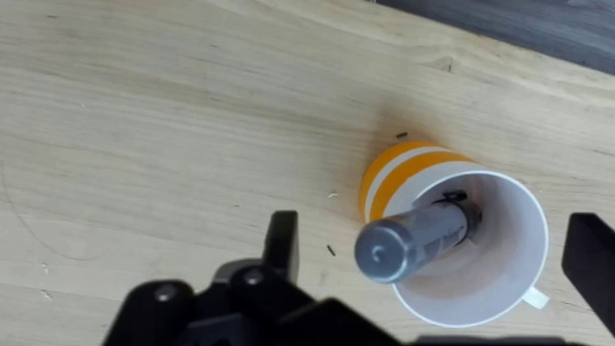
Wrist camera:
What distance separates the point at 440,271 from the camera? ~0.262 metres.
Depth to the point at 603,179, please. ~0.298 metres.
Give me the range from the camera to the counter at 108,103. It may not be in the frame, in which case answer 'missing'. ~0.260 metres.
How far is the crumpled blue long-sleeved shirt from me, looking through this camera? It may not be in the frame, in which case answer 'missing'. missing
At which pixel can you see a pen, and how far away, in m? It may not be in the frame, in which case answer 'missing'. 432,232, 0.175 metres
